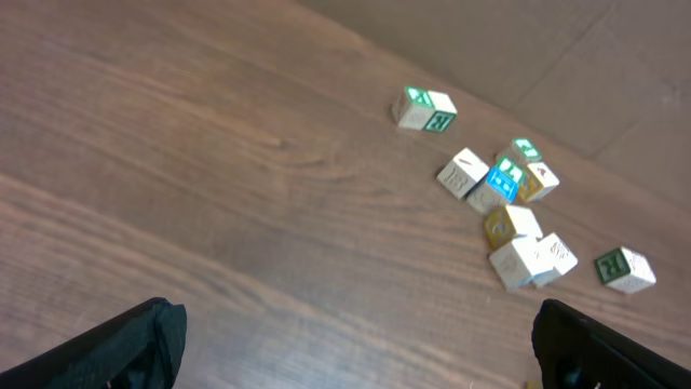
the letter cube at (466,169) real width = 4 cm
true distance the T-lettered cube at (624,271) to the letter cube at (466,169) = 18 cm
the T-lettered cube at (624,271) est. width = 4 cm
